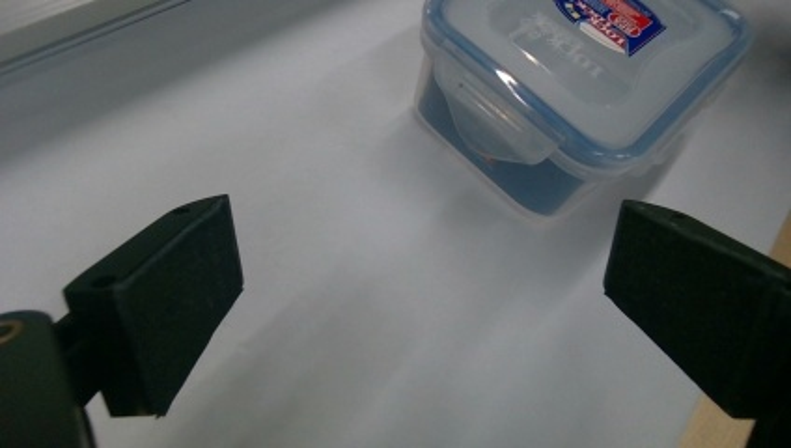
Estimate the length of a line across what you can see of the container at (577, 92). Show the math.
Physical span ≈ 10.5 cm
Edges: (416, 108), (700, 108)
Span in pixels = 700 − 416 = 284 px
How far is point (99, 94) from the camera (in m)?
0.16
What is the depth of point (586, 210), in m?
0.17
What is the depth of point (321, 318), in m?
0.13
